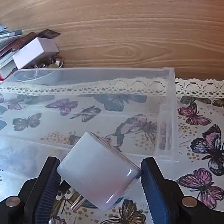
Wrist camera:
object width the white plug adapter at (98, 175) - 3 cm
